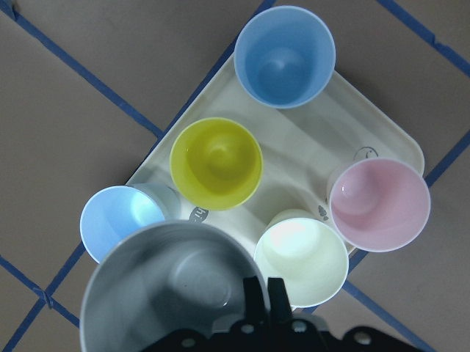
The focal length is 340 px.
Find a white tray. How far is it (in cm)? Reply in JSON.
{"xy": [305, 141], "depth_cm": 34.1}
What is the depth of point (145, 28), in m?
0.34
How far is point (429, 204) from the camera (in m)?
0.26
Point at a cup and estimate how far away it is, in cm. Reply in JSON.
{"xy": [284, 56], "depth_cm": 31.3}
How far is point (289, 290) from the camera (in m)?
0.30
